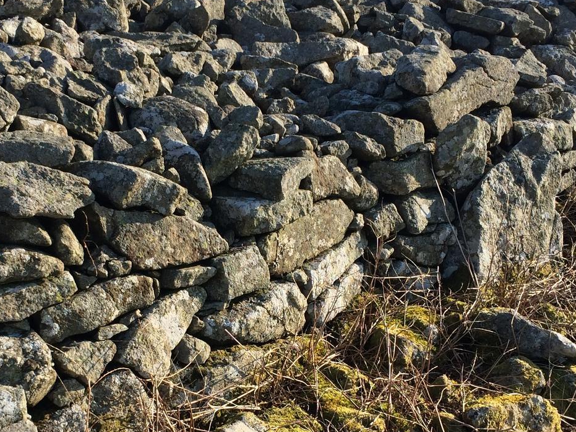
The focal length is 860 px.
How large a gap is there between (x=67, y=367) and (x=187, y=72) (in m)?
2.57

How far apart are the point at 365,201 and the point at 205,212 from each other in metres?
1.22

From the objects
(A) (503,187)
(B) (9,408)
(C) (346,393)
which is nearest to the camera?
(B) (9,408)

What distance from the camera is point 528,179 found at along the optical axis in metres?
6.11

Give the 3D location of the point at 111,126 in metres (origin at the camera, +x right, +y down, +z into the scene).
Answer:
(-1.03, -0.52, 5.03)

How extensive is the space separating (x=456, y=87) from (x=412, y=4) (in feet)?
6.30

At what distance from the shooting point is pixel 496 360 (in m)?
5.02

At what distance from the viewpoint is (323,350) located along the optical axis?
4797mm

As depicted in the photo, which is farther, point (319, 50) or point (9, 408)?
point (319, 50)

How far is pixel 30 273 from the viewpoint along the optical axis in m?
3.84

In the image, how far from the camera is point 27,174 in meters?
4.04

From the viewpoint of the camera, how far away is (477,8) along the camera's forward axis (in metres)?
8.02

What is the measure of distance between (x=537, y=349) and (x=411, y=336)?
2.37 feet

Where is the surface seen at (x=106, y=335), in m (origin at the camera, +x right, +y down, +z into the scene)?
(-0.88, 0.57, 4.06)

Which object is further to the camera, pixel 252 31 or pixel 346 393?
pixel 252 31

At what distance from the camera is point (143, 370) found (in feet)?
13.4

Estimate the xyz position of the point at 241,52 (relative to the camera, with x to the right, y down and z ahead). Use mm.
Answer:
(-345, -1181, 6410)

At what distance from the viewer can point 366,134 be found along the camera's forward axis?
18.4 ft

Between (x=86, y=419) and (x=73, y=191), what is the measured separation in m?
1.09

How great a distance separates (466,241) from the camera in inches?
227

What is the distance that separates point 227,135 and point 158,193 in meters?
0.75

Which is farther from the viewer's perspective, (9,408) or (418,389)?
(418,389)

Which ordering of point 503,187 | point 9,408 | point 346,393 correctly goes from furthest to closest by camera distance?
point 503,187 → point 346,393 → point 9,408
